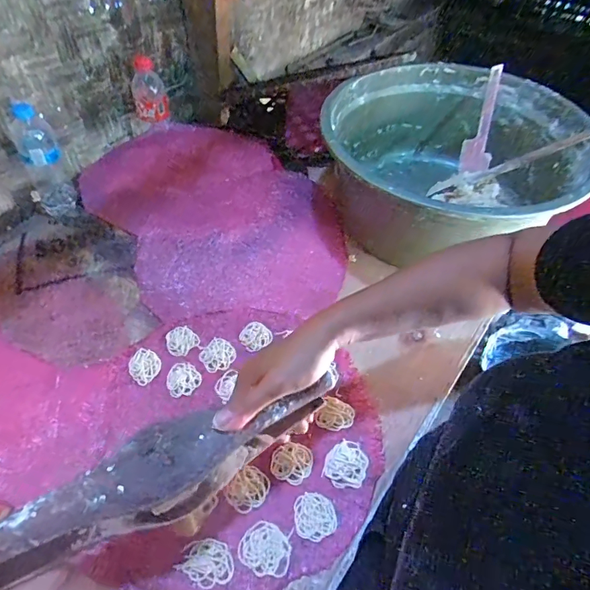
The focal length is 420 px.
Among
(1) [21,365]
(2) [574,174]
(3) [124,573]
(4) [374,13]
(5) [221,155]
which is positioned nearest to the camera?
(3) [124,573]

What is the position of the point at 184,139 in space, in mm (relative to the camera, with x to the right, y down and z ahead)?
(-221, -310, 839)

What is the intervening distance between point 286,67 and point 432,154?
70.3 centimetres

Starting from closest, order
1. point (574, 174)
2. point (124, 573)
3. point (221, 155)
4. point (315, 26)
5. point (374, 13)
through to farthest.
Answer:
1. point (124, 573)
2. point (574, 174)
3. point (221, 155)
4. point (315, 26)
5. point (374, 13)

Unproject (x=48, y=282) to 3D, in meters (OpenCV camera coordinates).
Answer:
(-0.368, -0.018, 0.622)

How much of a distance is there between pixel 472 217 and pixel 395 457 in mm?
308

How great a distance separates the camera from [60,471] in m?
0.46

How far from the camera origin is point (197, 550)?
1.382 ft

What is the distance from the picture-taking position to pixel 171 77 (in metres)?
0.97

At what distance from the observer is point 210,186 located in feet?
2.48

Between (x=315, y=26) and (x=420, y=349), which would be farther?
(x=315, y=26)

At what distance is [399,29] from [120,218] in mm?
1295

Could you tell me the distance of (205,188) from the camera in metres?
0.75

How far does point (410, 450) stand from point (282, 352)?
0.767ft

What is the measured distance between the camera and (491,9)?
1.62 meters

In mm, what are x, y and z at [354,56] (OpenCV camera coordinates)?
(206, -820, 1457)

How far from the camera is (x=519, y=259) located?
1.403 ft

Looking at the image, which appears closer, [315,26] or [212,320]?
[212,320]

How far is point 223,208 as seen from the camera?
0.71 meters

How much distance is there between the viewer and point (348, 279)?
0.69 meters

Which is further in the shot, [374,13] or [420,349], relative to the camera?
[374,13]

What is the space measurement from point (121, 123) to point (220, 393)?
2.331ft

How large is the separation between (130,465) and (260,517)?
0.617ft
